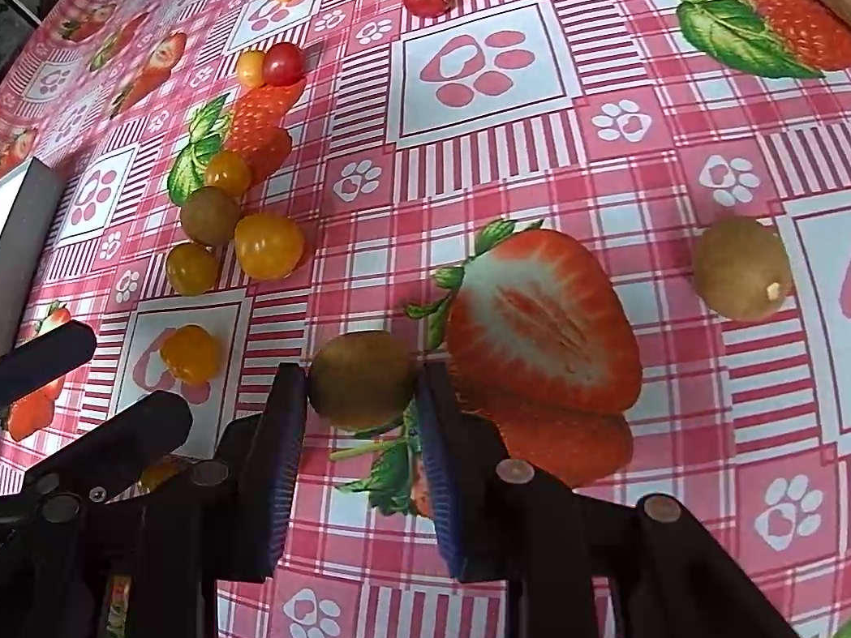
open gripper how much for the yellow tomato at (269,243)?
24 mm

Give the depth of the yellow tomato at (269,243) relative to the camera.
165 mm

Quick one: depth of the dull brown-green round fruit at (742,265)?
88 mm

